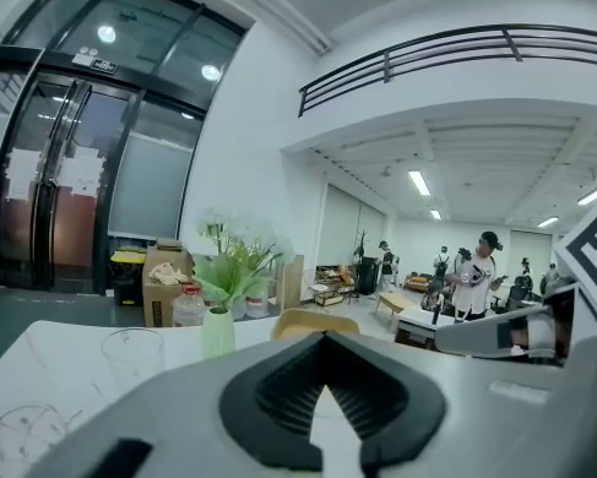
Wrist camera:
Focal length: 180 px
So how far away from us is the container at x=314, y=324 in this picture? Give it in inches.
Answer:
15.5 in
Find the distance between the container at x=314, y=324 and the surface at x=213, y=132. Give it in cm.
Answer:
268.5 cm
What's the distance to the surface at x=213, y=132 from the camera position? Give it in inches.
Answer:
86.8 in
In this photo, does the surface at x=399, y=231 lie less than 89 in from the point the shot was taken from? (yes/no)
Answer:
No
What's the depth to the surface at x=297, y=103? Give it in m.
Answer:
2.916 m
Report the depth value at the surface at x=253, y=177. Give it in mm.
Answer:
2620 mm
